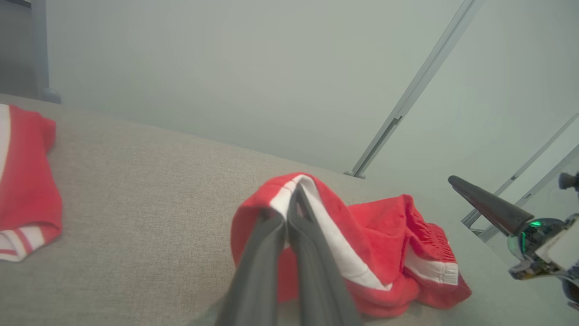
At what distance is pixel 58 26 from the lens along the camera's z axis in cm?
42.2

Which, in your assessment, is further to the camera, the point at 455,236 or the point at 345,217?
the point at 455,236

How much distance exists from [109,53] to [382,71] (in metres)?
0.697

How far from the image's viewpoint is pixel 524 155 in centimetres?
105.8

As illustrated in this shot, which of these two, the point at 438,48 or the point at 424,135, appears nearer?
the point at 438,48

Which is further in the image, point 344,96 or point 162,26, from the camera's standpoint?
point 344,96

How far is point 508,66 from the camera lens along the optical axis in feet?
2.462

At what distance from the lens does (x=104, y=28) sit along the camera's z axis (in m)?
0.439

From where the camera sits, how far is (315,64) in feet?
1.947

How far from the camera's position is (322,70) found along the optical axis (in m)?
0.608

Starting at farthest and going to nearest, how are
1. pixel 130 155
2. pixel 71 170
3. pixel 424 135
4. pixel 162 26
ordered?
pixel 424 135 → pixel 162 26 → pixel 130 155 → pixel 71 170

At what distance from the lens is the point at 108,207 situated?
0.195 m

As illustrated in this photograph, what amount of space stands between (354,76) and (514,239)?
539 millimetres

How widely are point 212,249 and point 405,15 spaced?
708 mm

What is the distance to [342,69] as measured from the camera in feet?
2.042

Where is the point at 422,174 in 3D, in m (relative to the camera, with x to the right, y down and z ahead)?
(0.588, 0.074, 0.960)

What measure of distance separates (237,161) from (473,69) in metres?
0.861

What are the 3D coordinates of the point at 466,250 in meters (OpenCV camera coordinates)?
(0.391, 0.204, 0.472)

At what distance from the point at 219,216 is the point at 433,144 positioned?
922 mm

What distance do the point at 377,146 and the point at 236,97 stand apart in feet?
1.727

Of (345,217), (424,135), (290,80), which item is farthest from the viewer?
(424,135)

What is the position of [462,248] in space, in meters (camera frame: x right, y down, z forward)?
(0.385, 0.200, 0.476)

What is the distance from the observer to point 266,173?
1.146ft
